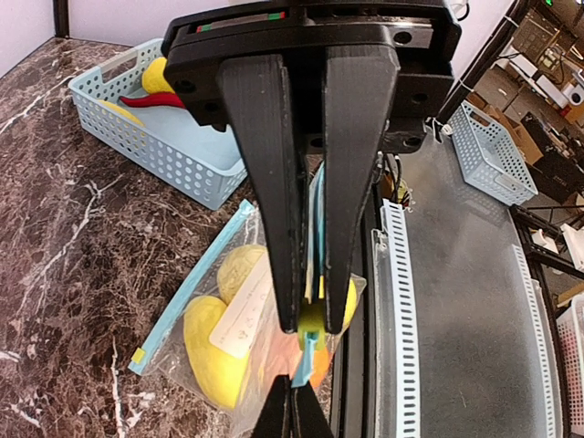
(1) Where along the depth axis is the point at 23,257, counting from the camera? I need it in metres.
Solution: Along the camera's viewing axis, the point at 23,257 is 0.278 m out.
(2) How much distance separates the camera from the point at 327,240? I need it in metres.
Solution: In this image, the depth of the point at 327,240 is roughly 0.080 m.
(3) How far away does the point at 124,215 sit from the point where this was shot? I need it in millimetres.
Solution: From the viewpoint of this photo, the point at 124,215 is 355 mm away.
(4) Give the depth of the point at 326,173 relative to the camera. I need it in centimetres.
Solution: In this image, the depth of the point at 326,173 is roughly 7.8 cm.
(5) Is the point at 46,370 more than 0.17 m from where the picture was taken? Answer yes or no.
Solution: yes
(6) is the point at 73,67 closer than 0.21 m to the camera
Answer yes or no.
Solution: no
